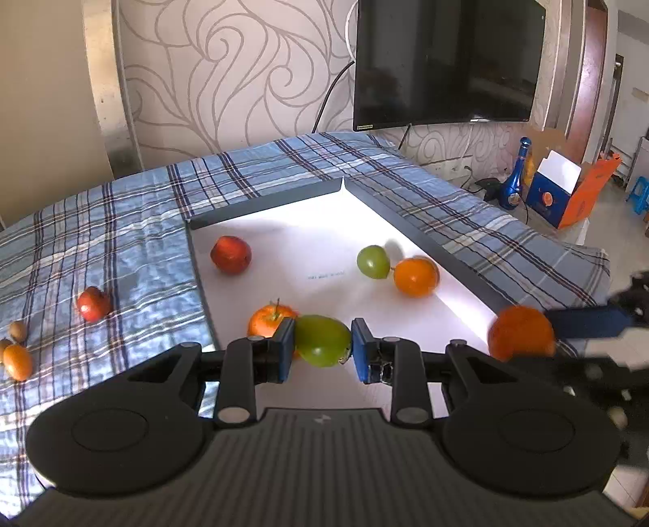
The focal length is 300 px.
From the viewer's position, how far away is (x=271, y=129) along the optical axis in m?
0.62

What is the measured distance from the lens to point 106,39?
290 mm

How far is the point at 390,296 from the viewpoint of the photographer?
0.24 metres

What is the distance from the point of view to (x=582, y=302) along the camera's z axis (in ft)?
0.71

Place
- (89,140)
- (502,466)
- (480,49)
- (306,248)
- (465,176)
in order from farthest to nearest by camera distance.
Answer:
(465,176) > (480,49) > (89,140) > (306,248) > (502,466)

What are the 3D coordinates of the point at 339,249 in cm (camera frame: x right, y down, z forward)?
(1.4, -0.5, 28.1)

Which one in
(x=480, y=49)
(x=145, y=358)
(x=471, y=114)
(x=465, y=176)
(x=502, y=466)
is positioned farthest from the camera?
(x=465, y=176)

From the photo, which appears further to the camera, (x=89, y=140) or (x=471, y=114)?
(x=471, y=114)

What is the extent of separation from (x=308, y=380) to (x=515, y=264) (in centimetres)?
23.4

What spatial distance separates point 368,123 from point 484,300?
55.1cm

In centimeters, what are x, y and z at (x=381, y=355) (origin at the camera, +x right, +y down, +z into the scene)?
(2.1, 3.7, 10.7)

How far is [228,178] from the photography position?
1.356 feet

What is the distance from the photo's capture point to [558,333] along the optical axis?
0.409ft

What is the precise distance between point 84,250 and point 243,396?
0.36 m

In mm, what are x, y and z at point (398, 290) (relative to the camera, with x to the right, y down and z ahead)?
(61, 29, 241)

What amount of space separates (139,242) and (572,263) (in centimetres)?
50.2

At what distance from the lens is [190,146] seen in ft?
1.79

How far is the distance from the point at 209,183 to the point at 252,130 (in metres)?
0.25

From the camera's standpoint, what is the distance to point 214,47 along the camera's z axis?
44.8cm

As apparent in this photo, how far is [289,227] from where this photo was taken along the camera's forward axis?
12.05 inches

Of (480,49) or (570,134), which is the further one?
(570,134)

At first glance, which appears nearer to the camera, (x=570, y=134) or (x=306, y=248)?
(x=306, y=248)

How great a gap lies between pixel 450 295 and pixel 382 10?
1.942 feet
